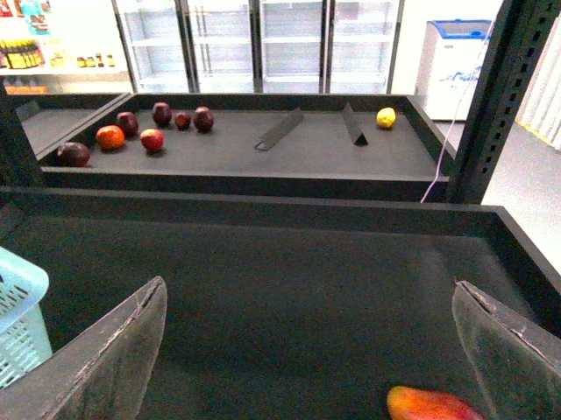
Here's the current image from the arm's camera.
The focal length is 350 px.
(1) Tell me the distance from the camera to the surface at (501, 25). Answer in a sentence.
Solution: In this image, the depth of the surface at (501, 25) is roughly 62.0 cm.
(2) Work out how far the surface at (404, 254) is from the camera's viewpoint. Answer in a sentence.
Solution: Relative to the camera, the surface at (404, 254) sits at a depth of 73.5 cm.
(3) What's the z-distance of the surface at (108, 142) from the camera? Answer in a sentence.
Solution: The camera is separated from the surface at (108, 142) by 116.8 cm.
